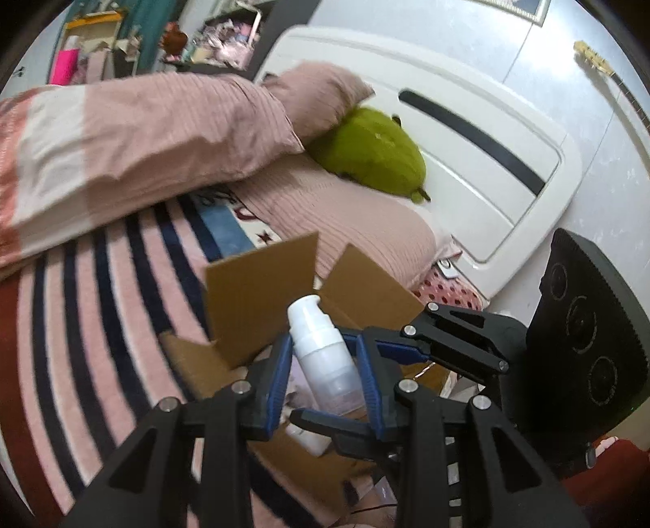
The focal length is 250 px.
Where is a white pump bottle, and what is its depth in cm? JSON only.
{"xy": [323, 353], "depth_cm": 11.2}
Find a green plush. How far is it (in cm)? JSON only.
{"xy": [374, 153], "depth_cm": 56.5}
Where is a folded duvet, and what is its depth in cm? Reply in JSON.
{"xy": [133, 138], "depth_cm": 28.8}
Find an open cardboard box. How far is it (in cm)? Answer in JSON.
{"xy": [260, 293], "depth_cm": 21.8}
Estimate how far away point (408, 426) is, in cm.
6.6
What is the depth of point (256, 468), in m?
0.20
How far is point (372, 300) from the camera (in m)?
0.25
